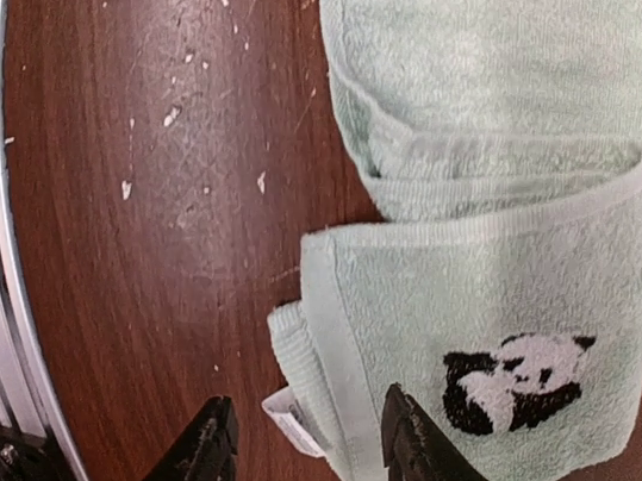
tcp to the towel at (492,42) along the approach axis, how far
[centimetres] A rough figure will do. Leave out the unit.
7
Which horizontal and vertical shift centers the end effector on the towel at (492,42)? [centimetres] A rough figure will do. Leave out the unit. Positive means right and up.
(6, 9)
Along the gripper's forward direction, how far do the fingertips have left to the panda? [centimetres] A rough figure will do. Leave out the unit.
2
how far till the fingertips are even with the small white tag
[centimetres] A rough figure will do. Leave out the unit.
3
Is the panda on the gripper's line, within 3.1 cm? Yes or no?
No
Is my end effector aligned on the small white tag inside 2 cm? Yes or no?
No
